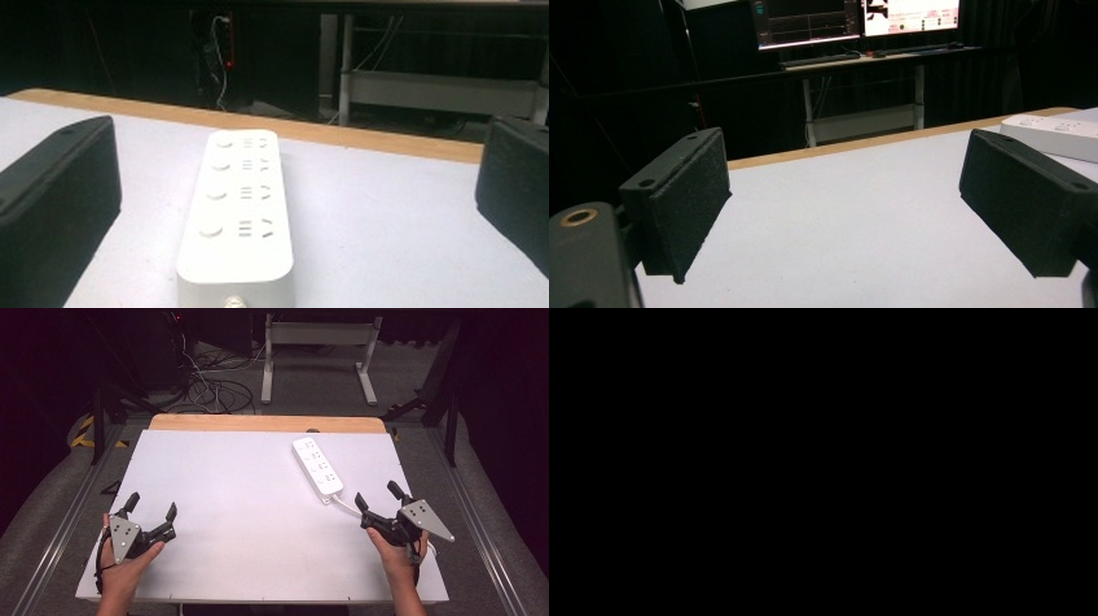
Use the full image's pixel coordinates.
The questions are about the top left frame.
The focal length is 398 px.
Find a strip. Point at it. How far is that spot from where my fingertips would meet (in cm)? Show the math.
Where the fingertips would meet: pixel (286, 128), depth ~ 11.2 cm
Strip: pixel (239, 219), depth ~ 26.7 cm
Forward = object depth - fingertip depth = 26.7 - 11.2 = 15.5 cm
Right of the fingertips ~ -1.9 cm
Down from the fingertips ~ 7.0 cm
Total distance = sqrt(forward**2 + right**2 + down**2) = sqrt(15.5**2 + (-1.9)**2 + 7.0**2) = 17.1 cm
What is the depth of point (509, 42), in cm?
183.0
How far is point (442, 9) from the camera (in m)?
1.064
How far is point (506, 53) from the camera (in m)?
1.851
